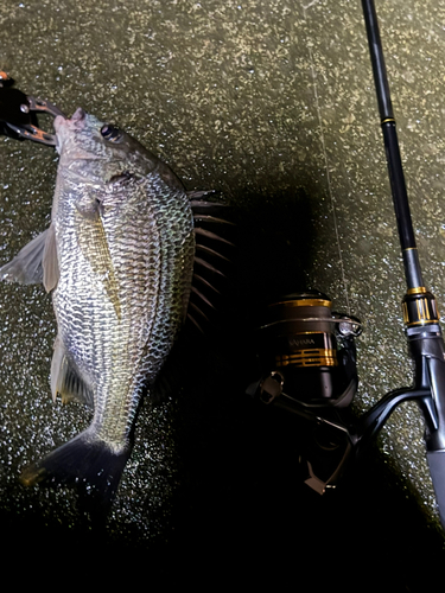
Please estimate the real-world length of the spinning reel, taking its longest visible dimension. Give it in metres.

0.128

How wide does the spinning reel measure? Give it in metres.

0.072

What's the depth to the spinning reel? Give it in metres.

0.444

